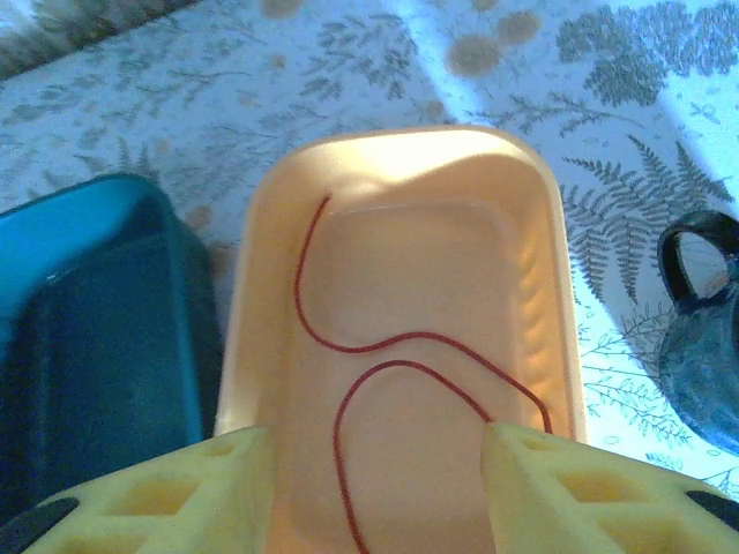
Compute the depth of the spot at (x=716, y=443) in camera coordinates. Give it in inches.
Roughly 8.3in from the viewpoint.
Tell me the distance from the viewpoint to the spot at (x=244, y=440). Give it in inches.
About 3.2in.
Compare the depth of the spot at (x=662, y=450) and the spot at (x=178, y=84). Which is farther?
My answer is the spot at (x=178, y=84).
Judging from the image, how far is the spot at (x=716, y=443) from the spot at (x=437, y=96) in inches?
10.5in or so.
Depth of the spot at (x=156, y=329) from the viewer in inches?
Close to 12.1in.
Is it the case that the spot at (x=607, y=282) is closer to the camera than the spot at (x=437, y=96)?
yes
